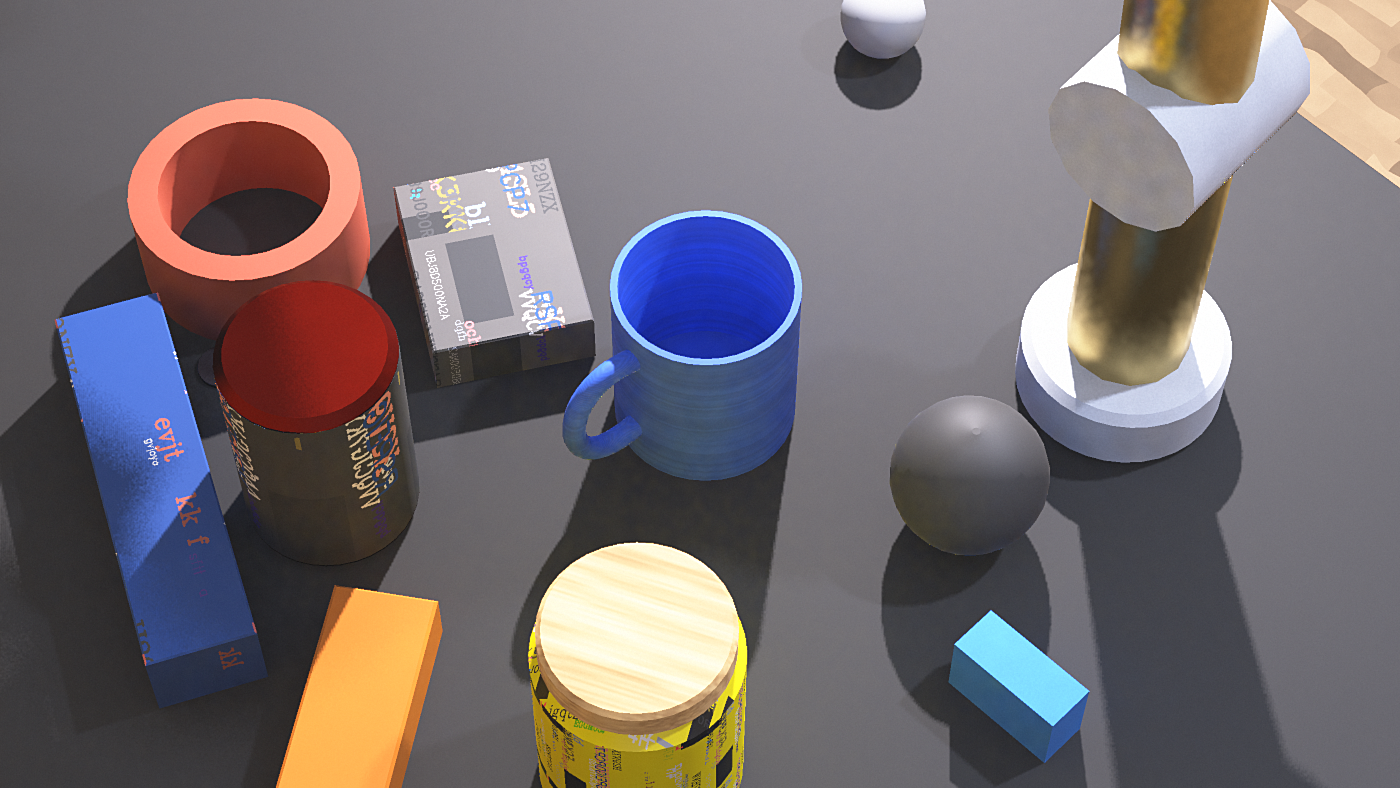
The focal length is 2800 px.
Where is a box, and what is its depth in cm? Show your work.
Position in the image: (494, 272)
Opposite edges: (414, 290), (574, 252)
Apparent size = sqrt((574 - 414)^2 + (290 - 252)^2) = 164 px
Real size: about 7.3 cm
Distance = focal length * real size / apparent size = 2800 * 7.3 / 164 = 124.6 cm
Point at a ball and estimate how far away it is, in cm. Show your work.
Position in the image: (969, 475)
Opposite edges: (913, 419), (1026, 531)
Apparent size = sqrt((1026 - 913)^2 + (531 - 419)^2) = 159 px
Real size: about 6.5 cm
Distance = focal length * real size / apparent size = 2800 * 6.5 / 159 = 114.5 cm
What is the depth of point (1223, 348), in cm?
120.4
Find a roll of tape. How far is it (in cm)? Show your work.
Position in the image: (232, 164)
Opposite edges: (139, 248), (358, 170)
Apparent size = sqrt((358 - 139)^2 + (248 - 170)^2) = 232 px
Real size: about 10.2 cm
Distance = focal length * real size / apparent size = 2800 * 10.2 / 232 = 123.1 cm
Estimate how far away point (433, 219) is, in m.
1.25
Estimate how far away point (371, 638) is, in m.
1.13
